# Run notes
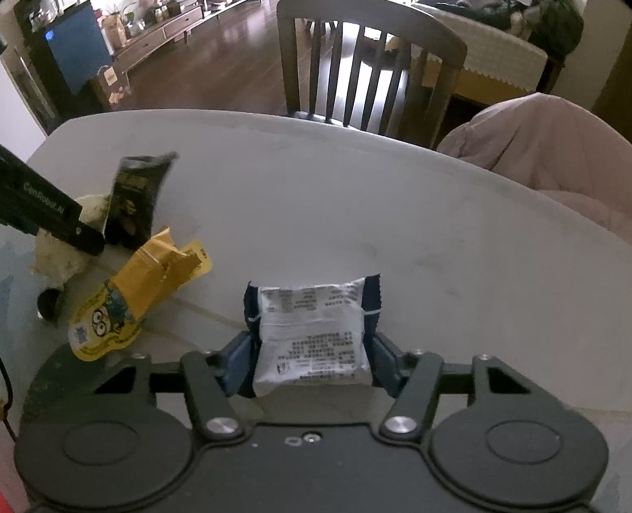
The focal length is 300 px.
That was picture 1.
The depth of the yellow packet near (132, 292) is fifteen centimetres.
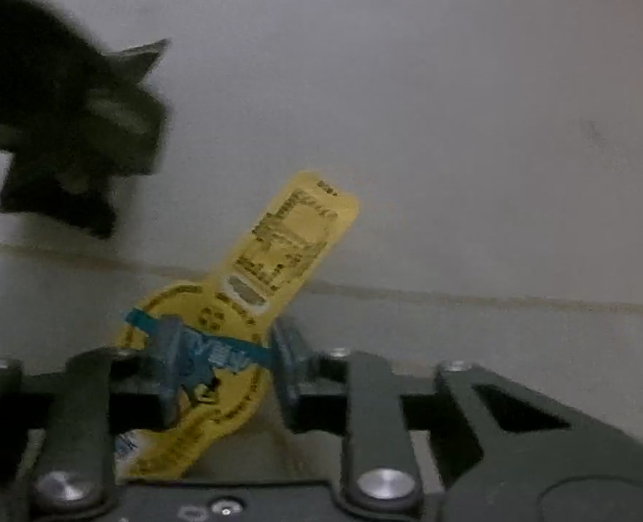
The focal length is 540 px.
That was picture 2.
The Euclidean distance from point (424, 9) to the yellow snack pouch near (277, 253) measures sixteen centimetres.
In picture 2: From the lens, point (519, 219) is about twenty-two centimetres away.
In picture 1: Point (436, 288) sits nineteen centimetres from the camera.
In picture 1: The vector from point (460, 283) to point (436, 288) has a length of two centimetres.
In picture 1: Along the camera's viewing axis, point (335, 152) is twenty-five centimetres out.
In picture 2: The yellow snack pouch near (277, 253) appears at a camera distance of sixteen centimetres.
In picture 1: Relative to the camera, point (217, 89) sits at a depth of one hundred sixty-nine centimetres.
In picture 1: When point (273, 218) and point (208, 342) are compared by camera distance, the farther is point (273, 218).
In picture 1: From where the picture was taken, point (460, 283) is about nineteen centimetres away.
